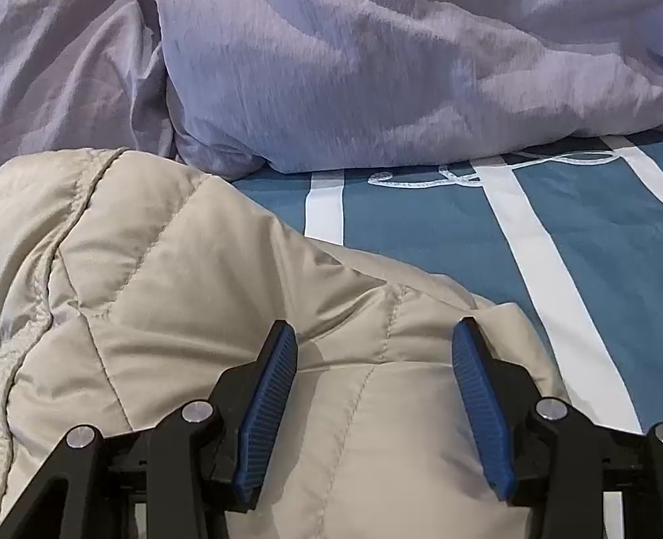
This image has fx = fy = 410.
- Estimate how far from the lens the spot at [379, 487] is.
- Roughly 0.085 m
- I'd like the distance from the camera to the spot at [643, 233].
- Roughly 0.212 m
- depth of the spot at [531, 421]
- Roughly 0.071 m
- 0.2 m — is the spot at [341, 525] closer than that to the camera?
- Yes
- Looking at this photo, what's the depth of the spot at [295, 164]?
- Roughly 0.338 m
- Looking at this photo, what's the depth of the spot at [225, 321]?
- Roughly 0.123 m
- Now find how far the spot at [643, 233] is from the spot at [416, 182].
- Roughly 0.171 m
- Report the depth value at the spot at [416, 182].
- Roughly 0.303 m
